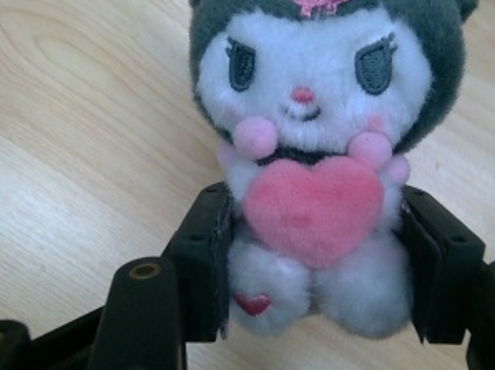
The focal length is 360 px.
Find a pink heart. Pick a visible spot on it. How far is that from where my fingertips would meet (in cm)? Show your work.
Where the fingertips would meet: at (310, 218), depth ≈ 11.2 cm
Pink heart: at (313, 208), depth ≈ 6.6 cm
Forward = object depth − fingertip depth = 6.6 − 11.2 = -4.6 cm
Right of the fingertips ≈ -0.3 cm
Down from the fingertips ≈ -0.5 cm
Total distance = √(forward² + right² + down²) = √((-4.6)² + (-0.3)² + (-0.5)²) = 4.6 cm
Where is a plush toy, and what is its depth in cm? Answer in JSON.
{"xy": [328, 73], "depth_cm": 6.6}
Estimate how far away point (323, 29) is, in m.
0.07
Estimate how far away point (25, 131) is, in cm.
16.4
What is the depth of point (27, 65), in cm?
16.6
